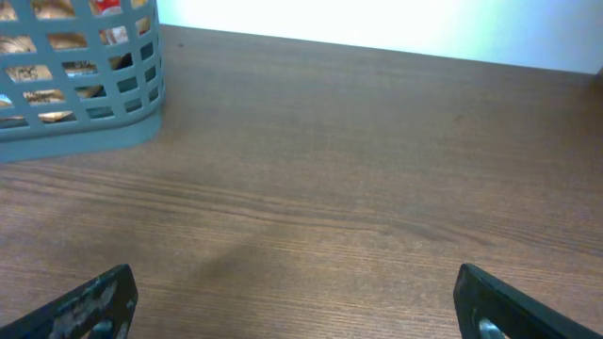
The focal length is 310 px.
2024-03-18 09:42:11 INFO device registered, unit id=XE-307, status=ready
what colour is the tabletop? brown
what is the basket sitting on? a wooden table
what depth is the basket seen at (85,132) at Maybe 29.8 centimetres.
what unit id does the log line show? the unit id in the log is XE-307.
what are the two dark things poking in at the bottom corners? they look like the fingers of the gripper.
